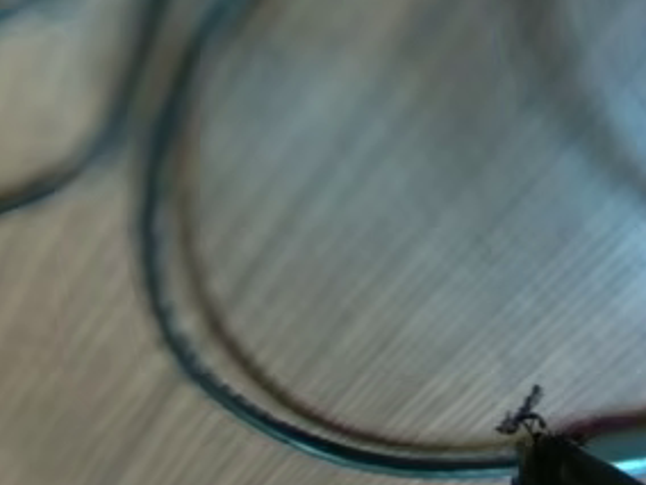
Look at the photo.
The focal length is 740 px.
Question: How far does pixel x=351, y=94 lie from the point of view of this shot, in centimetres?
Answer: 15.1

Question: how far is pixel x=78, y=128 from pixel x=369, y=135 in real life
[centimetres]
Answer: 6.4

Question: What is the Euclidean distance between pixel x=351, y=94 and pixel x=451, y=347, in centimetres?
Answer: 6.7

